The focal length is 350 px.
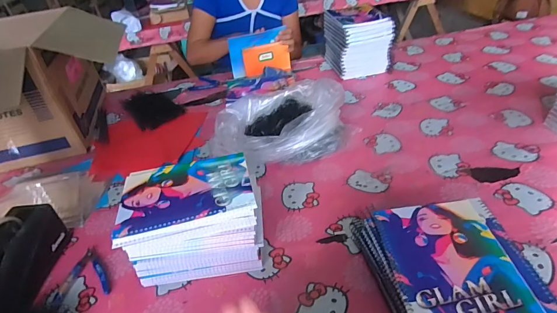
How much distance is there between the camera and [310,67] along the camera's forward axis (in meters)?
1.298

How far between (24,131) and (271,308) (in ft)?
2.624

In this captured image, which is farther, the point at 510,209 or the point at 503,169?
the point at 503,169

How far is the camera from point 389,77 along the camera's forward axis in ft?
3.775

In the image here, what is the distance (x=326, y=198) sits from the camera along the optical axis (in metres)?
0.706

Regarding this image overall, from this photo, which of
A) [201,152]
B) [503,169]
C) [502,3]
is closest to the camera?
[503,169]

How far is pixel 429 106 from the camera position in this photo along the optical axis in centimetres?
96.8

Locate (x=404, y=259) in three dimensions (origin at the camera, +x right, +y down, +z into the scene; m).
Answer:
(0.166, 0.136, 0.469)

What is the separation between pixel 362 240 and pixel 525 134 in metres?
0.536

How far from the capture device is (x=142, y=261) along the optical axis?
1.836ft

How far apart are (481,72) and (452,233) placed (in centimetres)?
79.8

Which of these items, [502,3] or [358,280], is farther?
[502,3]

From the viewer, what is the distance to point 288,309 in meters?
0.517

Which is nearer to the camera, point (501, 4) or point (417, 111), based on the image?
point (417, 111)

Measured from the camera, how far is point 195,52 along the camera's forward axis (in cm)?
140.3

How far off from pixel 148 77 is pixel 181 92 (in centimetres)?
141.2

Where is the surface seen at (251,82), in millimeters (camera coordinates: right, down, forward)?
(-81, -227, 1082)

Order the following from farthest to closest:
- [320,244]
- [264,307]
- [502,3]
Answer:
[502,3] → [320,244] → [264,307]

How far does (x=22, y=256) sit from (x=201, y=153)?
1.377 feet

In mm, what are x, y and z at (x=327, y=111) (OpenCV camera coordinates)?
(108, -99, 789)

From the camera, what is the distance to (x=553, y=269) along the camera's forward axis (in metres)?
0.519

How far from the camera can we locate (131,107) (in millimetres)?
1173

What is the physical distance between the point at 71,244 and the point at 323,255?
491 mm
